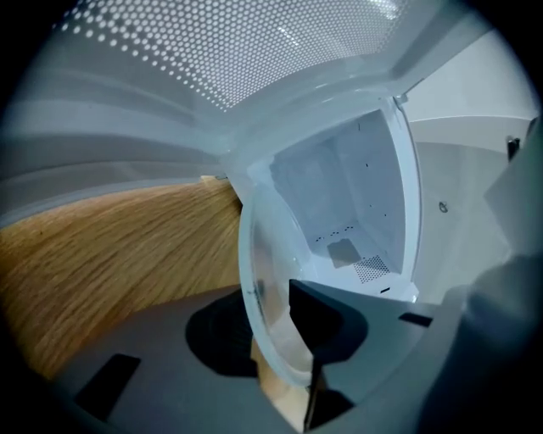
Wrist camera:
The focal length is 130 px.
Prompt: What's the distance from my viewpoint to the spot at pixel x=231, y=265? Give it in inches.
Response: 5.1 in.

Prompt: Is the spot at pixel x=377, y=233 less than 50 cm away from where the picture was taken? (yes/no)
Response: Yes.

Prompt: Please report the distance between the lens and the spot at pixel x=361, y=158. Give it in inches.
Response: 8.5 in.

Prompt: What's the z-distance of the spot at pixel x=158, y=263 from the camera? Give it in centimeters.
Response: 6.5 cm.

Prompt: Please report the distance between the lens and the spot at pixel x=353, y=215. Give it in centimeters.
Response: 36.1 cm.

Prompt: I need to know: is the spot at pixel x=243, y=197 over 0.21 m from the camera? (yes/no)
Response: No.

